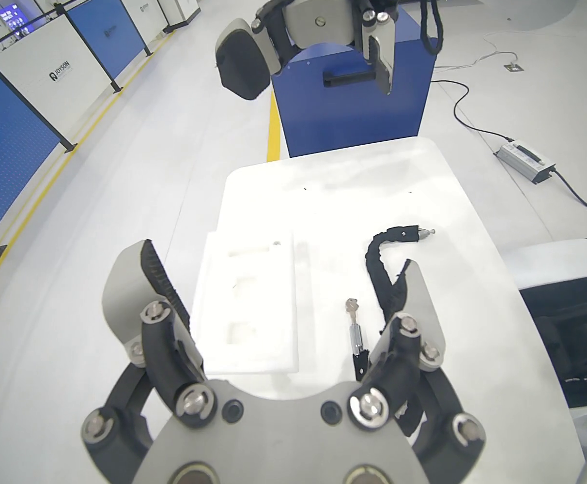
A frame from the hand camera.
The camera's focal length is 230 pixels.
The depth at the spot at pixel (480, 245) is 17.8 inches.
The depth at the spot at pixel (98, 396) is 37.6 inches.
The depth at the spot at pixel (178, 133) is 86.4 inches.
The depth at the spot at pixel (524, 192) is 46.3 inches.
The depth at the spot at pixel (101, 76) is 122.1 inches.
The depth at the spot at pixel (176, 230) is 58.2 inches.
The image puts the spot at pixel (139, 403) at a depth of 2.8 inches.
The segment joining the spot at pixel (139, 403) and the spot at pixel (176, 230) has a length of 62.4 inches.
